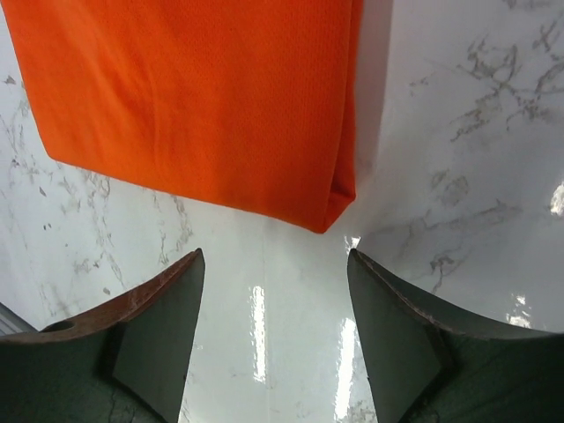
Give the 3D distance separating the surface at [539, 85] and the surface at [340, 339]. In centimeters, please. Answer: Approx. 13 centimeters
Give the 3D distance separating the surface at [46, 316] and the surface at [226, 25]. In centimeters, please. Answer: Approx. 43 centimeters
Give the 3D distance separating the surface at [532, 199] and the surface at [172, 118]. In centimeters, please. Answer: Approx. 15 centimeters
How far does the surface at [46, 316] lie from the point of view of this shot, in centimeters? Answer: Approx. 41 centimeters
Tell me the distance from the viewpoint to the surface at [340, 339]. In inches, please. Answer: Approx. 7 inches
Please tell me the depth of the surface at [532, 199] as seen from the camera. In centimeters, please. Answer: Approx. 11 centimeters
